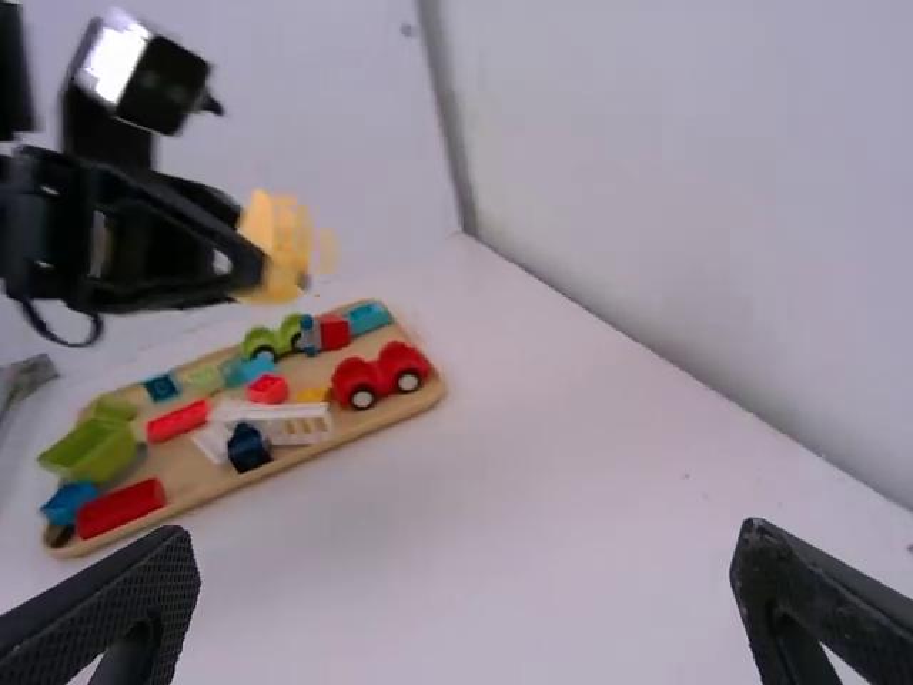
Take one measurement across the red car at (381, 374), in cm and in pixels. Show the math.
Actual size ≈ 9.7 cm
Opposite edges: (334, 392), (425, 358)
Apparent size = √((425 − 334)² + (392 − 358)²) = 97 px
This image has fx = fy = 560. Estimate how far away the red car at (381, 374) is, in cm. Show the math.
Depth = focal length × actual size / apparent size = 560 × 9.7 / 97 = 56.0 cm
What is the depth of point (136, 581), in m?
0.078
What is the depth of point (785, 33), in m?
0.359
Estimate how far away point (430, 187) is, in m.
0.881
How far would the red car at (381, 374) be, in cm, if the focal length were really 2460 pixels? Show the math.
Depth = focal length × actual size / apparent size = 2460 × 9.7 / 97 = 246.0 cm
